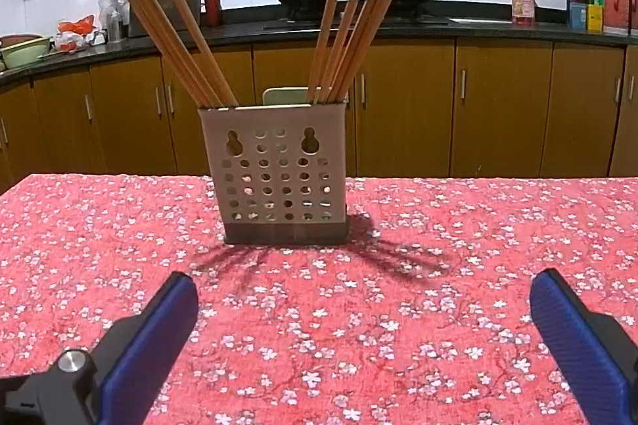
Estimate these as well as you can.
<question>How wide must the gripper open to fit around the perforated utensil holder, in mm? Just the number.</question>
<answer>127</answer>
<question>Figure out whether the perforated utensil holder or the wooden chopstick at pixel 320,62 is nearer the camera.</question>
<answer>wooden chopstick</answer>
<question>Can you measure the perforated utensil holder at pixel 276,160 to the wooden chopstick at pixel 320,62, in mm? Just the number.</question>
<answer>101</answer>
